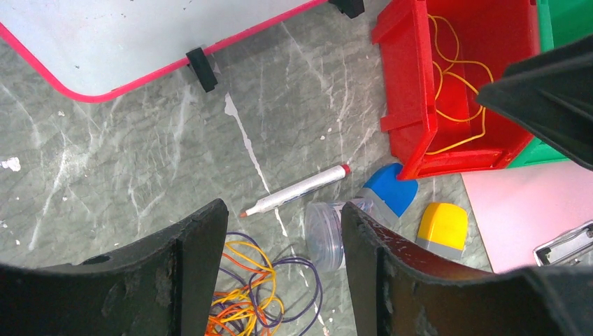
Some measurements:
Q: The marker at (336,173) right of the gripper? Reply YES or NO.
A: YES
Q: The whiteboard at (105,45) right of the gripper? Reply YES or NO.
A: NO
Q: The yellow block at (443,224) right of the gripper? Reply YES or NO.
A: YES
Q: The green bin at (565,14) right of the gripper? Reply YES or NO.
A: YES
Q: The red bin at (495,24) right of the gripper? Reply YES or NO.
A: YES
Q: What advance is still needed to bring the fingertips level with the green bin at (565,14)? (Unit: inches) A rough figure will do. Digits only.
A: 11
